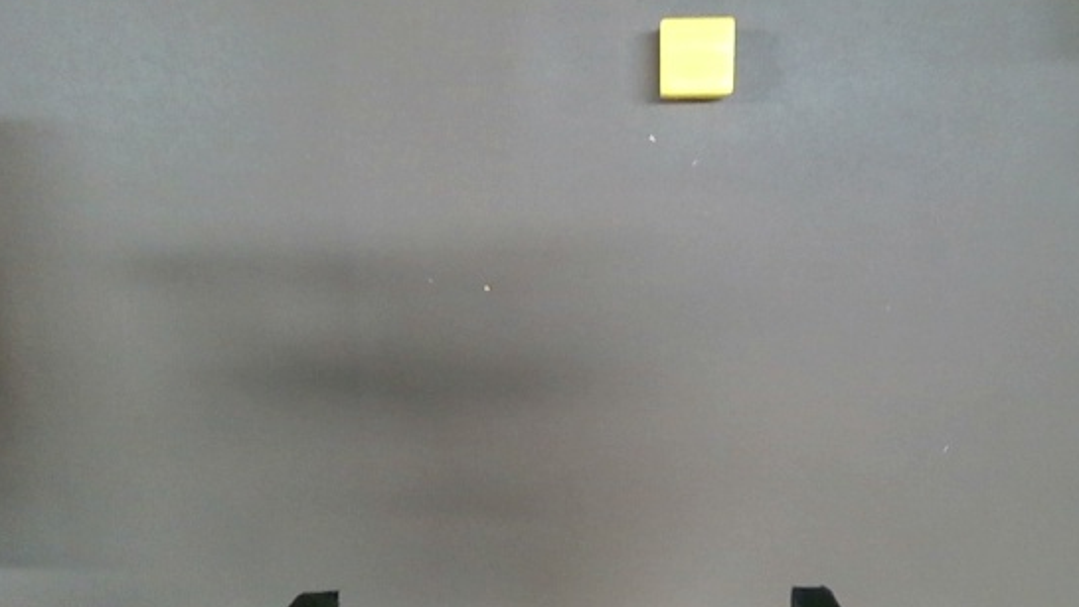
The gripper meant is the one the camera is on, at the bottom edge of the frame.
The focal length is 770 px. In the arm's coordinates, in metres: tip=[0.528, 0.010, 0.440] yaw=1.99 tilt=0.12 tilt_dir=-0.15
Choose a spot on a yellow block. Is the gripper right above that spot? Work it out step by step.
Yellow block: at (698, 44)
Spot straight below the gripper: (634, 278)
Error right in the image ≈ 0.045 m
Error up in the image ≈ 0.167 m
Image right, in the arm's axes = (cos(yaw), sin(yaw)) = (cos(1.99), sin(1.99)) = (-0.407, 0.913)
Image up, in the arm's axes = (-sin(yaw), cos(yaw)) = (-0.913, -0.407)
Move = error right × image right + error up × image up = 0.045 × (-0.407, 0.913) + 0.167 × (-0.913, -0.407) = (-0.171, -0.027) m
Target = tip + move = (0.528, 0.010) + (-0.171, -0.027) = (0.357, -0.017) m
Length of the move = √((-0.171)² + (-0.027)²) = 0.173 m
Lined up (within 0.02 m)? 0.173 ≥ 0.02, so no
